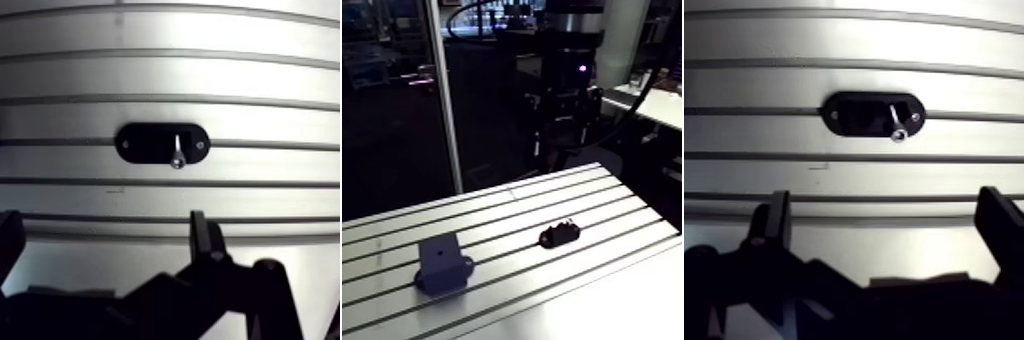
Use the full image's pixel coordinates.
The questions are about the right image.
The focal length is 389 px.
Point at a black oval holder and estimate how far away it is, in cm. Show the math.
Pixel: (861, 113)
Endpoints: (819, 113), (926, 117)
Size in the image = sqrt((926 - 819)**2 + (117 - 113)**2) = 107 px
Real size ~ 10.8 cm
Distance from the camera = focal length * real size / size in the image = 389 * 10.8 / 107 = 39.3 cm
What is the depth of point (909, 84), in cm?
38.0
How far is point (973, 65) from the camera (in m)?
0.370
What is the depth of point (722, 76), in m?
0.377
